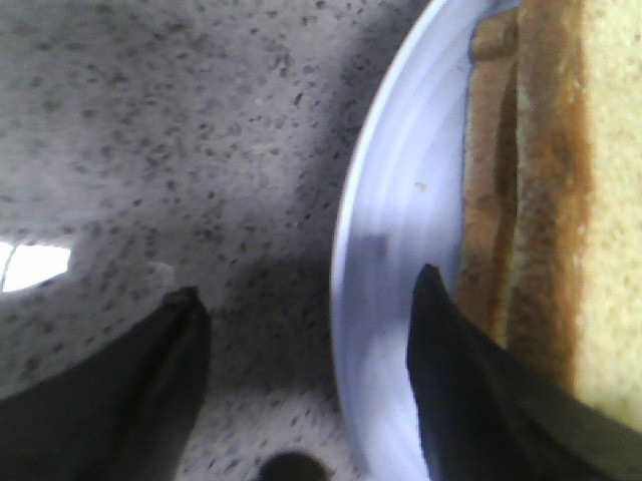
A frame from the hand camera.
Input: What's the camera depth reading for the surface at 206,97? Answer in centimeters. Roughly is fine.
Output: 13 centimetres
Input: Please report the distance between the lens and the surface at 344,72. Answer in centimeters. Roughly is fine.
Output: 14 centimetres
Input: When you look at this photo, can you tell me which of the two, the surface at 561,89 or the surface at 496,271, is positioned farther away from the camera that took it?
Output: the surface at 496,271
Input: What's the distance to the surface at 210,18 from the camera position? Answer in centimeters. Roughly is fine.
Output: 13 centimetres
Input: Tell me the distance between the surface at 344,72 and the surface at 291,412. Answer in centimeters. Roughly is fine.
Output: 10 centimetres
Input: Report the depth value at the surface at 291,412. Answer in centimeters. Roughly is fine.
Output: 15 centimetres
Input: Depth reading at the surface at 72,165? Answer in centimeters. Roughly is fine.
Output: 12 centimetres
